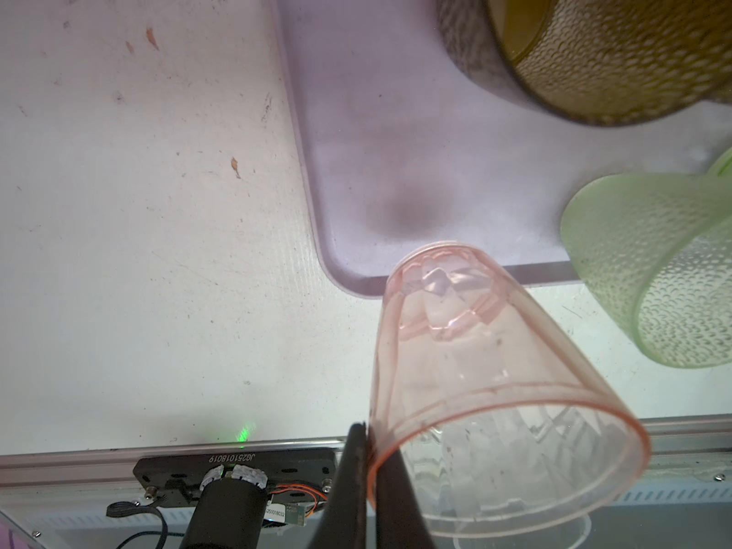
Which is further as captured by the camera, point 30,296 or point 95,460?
point 95,460

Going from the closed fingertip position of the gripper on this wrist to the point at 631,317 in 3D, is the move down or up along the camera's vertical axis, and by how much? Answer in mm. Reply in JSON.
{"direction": "up", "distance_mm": 34}

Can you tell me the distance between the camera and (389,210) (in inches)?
7.22

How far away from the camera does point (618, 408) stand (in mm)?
74

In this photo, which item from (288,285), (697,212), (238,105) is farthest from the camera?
(288,285)

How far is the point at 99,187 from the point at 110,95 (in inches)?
2.02

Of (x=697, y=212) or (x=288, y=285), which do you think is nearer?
(x=697, y=212)

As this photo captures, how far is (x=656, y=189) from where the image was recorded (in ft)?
0.435

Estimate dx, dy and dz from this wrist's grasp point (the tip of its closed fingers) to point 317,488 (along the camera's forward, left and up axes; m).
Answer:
(0.225, 0.049, -0.156)

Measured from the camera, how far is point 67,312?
8.87 inches

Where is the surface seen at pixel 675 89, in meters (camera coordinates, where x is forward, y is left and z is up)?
(0.074, -0.076, 0.042)

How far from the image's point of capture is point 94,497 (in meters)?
0.339

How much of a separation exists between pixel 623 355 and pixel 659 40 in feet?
0.754

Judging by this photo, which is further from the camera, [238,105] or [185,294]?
[185,294]

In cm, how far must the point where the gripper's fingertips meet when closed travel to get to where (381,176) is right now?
12.9

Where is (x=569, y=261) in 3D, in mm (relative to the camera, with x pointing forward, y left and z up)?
(198, -131, 8)

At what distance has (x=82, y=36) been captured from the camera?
0.482 feet

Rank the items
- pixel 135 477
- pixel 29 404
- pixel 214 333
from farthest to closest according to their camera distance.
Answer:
pixel 135 477 → pixel 29 404 → pixel 214 333

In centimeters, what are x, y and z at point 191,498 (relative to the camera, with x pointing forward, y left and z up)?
(27.3, 15.3, -18.4)

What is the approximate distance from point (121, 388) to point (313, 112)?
268mm

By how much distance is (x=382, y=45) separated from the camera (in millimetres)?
145

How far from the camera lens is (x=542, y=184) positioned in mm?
175

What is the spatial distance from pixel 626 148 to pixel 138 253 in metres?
0.297

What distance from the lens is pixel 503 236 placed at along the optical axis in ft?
0.624

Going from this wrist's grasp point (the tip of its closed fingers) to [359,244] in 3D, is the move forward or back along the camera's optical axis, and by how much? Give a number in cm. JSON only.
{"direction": "forward", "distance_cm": 9.9}

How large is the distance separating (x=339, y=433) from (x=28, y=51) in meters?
0.311

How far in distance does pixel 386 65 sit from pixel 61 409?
1.224 ft
